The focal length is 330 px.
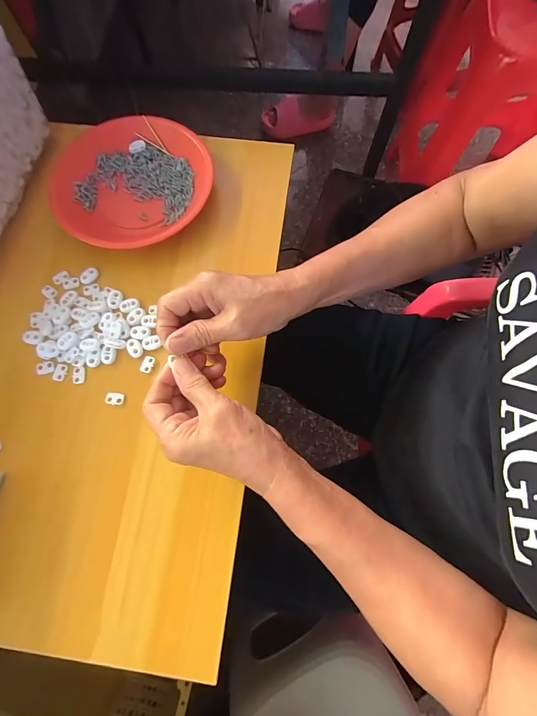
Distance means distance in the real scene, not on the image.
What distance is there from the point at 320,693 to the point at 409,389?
1.496 feet

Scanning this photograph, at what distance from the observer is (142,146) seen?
43.2cm

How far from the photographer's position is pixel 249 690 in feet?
1.69

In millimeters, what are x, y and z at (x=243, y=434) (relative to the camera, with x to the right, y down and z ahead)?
(-19, 58, 248)

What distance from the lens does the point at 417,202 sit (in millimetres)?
330

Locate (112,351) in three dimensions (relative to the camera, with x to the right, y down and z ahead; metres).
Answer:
(-0.170, -0.007, 0.360)

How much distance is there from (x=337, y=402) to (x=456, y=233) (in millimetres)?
252

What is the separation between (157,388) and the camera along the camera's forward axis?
0.27 meters

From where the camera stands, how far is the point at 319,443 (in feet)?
2.79

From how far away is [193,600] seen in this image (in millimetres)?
305

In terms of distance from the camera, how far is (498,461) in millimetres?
200

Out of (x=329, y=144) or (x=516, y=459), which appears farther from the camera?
(x=329, y=144)

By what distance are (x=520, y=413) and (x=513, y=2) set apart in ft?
2.88

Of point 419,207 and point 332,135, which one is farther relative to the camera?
point 332,135

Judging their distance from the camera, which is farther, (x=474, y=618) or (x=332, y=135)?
(x=332, y=135)

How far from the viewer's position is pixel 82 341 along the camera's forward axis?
0.36 meters

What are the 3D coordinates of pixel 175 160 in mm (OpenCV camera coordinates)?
(-123, -260, 433)

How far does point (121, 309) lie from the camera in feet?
1.23

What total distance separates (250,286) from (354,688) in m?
0.58

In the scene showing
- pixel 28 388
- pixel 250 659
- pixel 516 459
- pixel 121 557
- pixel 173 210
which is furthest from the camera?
pixel 250 659

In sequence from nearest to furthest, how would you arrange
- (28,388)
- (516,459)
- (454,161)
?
(516,459) < (28,388) < (454,161)

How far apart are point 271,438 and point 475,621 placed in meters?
0.19

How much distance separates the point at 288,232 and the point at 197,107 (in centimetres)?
55.7
